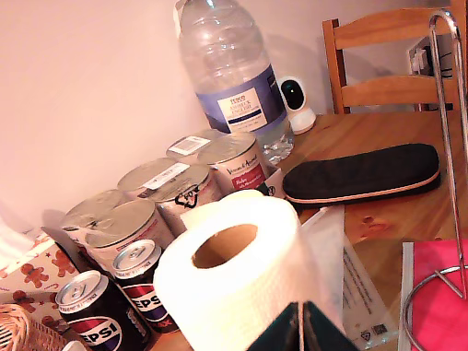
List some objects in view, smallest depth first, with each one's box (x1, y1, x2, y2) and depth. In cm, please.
1. tin can: [113, 240, 178, 333], 48.5 cm
2. tin can: [86, 199, 173, 275], 56.5 cm
3. tin can: [146, 165, 223, 237], 59.6 cm
4. tin can: [61, 190, 128, 262], 61.7 cm
5. tin can: [198, 132, 270, 194], 64.3 cm
6. tin can: [166, 129, 227, 165], 72.4 cm
7. white security camera: [278, 76, 316, 135], 92.2 cm

